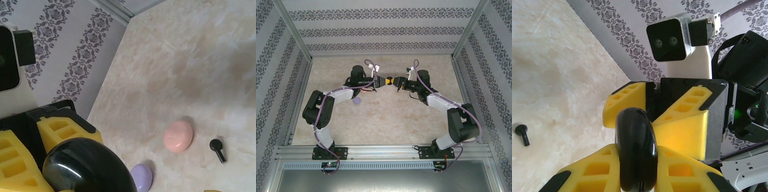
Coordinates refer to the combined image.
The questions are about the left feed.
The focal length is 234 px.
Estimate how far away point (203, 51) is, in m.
0.393
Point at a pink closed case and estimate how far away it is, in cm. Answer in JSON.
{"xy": [178, 136], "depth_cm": 33.4}
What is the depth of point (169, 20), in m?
0.537
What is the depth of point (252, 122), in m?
0.271
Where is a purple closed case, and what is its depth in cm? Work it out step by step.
Position in the image: (142, 178)
Edge pixels: (138, 164), (148, 190)
Span in the image = sqrt((148 - 138)^2 + (190 - 164)^2) = 28 px
Physical span: about 4.4 cm
Depth = focal length * physical span / span in the image = 234 * 4.4 / 28 = 36.8 cm
